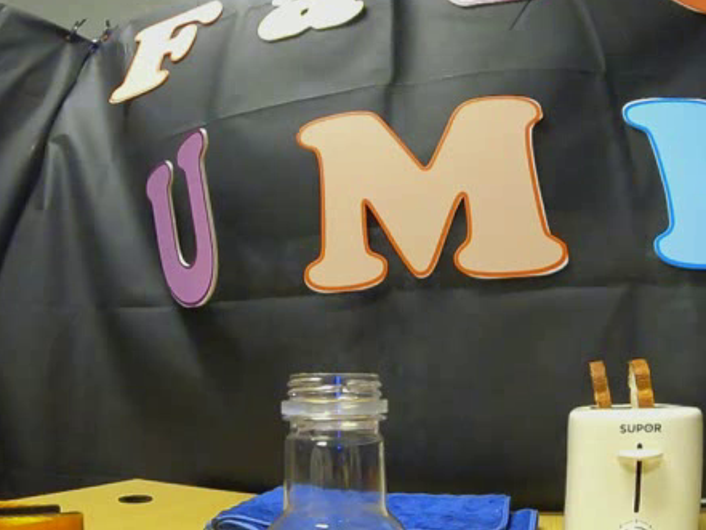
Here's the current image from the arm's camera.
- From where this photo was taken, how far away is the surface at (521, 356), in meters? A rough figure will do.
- About 0.62 meters.
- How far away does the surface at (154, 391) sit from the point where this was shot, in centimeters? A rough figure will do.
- About 85 centimeters.
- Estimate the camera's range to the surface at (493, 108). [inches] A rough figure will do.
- About 28 inches.
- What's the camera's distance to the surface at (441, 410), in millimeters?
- About 638 millimeters.
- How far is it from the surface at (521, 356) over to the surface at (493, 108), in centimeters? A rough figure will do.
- About 41 centimeters.
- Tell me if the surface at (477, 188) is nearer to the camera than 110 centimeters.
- Yes.
